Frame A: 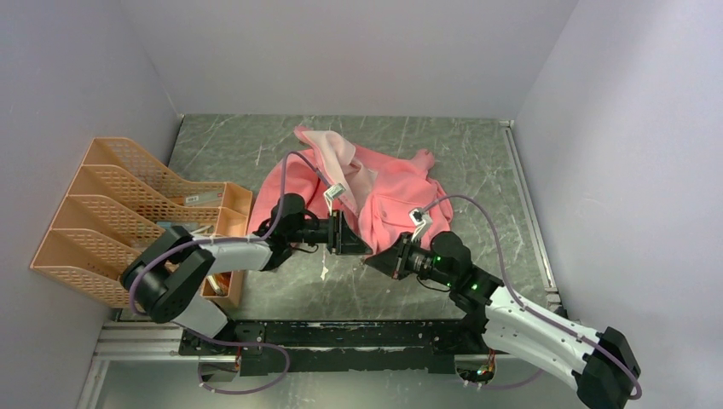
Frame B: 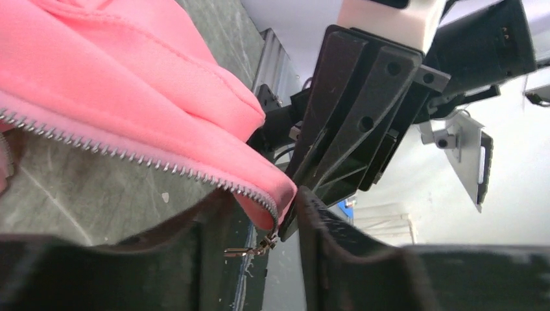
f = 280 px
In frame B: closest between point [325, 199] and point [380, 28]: point [380, 28]
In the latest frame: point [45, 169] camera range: 0.196 m
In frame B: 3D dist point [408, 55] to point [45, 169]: 0.247 m
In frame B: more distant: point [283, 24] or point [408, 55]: point [283, 24]
